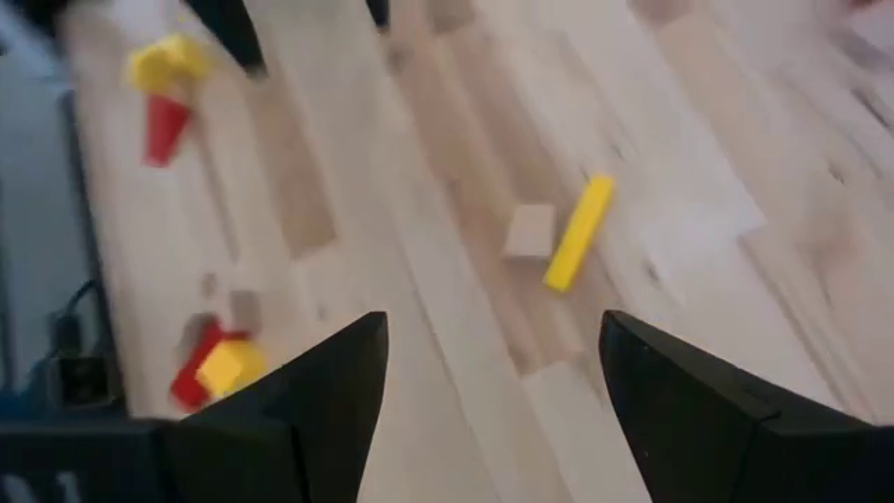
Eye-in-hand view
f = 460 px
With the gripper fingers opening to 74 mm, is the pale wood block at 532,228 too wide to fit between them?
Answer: no
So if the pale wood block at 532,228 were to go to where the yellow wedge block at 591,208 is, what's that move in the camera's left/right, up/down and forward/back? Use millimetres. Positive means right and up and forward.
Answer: (30, 10, -32)
